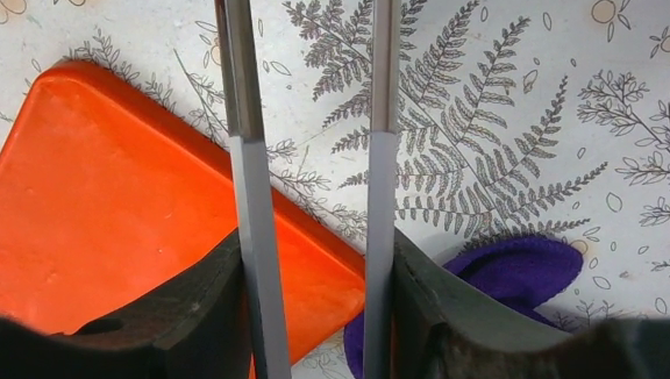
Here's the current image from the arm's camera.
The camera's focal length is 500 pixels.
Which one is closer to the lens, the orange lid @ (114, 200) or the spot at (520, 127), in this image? It looks like the spot at (520, 127) is nearer.
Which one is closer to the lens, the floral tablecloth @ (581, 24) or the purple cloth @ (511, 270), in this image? It looks like the floral tablecloth is nearer.
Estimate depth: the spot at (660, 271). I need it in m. 0.234 meters from the camera.
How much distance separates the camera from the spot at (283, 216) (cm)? Around 23.2 centimeters.
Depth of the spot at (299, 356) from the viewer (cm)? About 27.9 centimeters from the camera.
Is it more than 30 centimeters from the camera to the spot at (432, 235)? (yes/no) no
